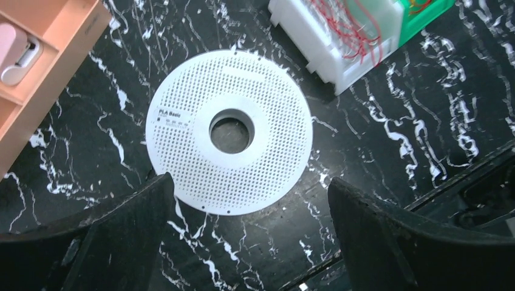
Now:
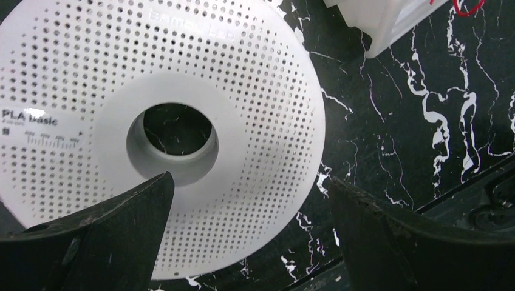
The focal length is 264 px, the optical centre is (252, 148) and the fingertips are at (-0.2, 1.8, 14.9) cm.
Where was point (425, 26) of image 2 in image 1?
[373, 82]
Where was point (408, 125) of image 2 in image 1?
[378, 141]
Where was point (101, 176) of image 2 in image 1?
[195, 143]
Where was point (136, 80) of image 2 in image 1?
[216, 98]
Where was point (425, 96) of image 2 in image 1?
[385, 122]
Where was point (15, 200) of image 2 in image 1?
[154, 154]
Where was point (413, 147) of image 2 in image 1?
[386, 157]
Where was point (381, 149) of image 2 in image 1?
[362, 157]
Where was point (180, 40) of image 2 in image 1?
[237, 80]
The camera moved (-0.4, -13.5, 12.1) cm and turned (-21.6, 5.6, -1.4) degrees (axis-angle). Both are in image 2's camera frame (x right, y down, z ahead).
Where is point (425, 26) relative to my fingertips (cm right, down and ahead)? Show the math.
Match in image 1: (373, 82)
Lens distortion: small
Corrected for the turn = (373, 82) rotated by (21.6, -5.6, 1.4) degrees = (365, -32)
Shift in x = 365 - 425 = -60 px
Pixels from centre = 365 - 252 = 113 px
Depth = (focal length × move right - pixels from centre × move ahead) / shift = (264 × (-0.4) - 113 × 12.1) / (-60) = (-105.6 - 1367.3) / (-60) = -1472.9 / (-60) = 24.5 cm
Right of the camera ≈ 16.4 cm
Down from the camera ≈ -11.5 cm
Offset = (right, down, depth) - fingertips = (16.4, -11.5, 24.5) - (-0.2, 1.8, 14.9) = (16.6, -13.3, 9.6) cm
Between the fingers? no
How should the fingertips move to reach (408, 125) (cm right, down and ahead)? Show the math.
Match in image 1: (378, 141)
Lens distortion: small
Corrected for the turn = (378, 141) rotated by (21.6, -5.6, 1.4) degrees = (358, 41)
Shift in y = 41 - 125 = -84 px
Pixels from centre = 41 - 148 = -107 px
Depth = (focal length × move down - pixels from centre × move ahead) / shift = (264 × (-13.5) - (-107) × 12.1) / (-84) = (-3564 - (-1294.7)) / (-84) = -2269.3 / (-84) = 27.0 cm
Right of the camera ≈ 16.1 cm
Down from the camera ≈ -2.3 cm
Offset = (right, down, depth) - fingertips = (16.1, -2.3, 27.0) - (-0.2, 1.8, 14.9) = (16.3, -4.1, 12.1) cm
Between the fingers? no
